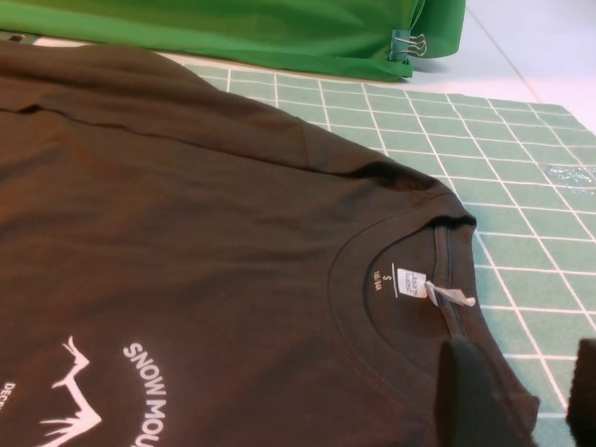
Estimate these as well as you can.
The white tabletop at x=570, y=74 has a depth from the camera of 31.7 inches.
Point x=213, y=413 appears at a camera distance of 10.5 inches.
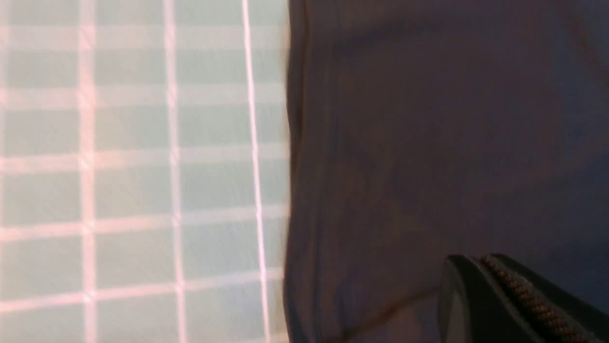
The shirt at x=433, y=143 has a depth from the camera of 11.7 inches.
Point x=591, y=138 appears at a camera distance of 12.1 inches.
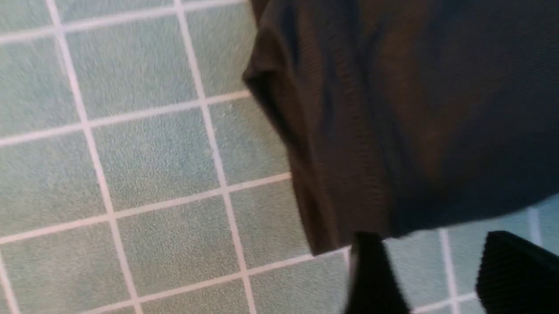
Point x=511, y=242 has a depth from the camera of 4.2 inches.
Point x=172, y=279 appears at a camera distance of 6.9 inches.
